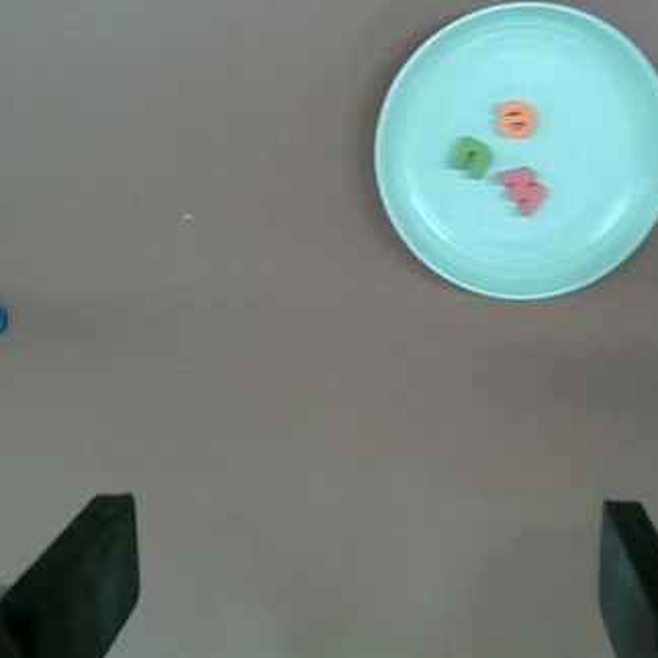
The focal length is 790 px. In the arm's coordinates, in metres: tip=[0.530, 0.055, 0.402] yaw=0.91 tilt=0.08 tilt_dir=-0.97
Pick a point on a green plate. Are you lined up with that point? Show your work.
Green plate: at (587, 238)
Spot straight below the gripper: (421, 205)
Error right in the picture ≈ 0.115 m
Error up in the picture ≈ -0.024 m
Picture right, in the arm's axes = (cos(yaw), sin(yaw)) = (cos(0.91), sin(0.91)) = (0.614, 0.790)
Picture up, in the arm's axes = (-sin(yaw), cos(yaw)) = (-0.790, 0.614)
Move = error right × picture right + error up × picture up = 0.115 × (0.614, 0.790) + (-0.024) × (-0.790, 0.614) = (0.090, 0.076) m
Goal = tip + move = (0.530, 0.055) + (0.090, 0.076) = (0.620, 0.131) m
Distance to move = √(0.090² + 0.076²) = 0.118 m
Lined up (within 0.02 m)? 0.118 ≥ 0.02, so no
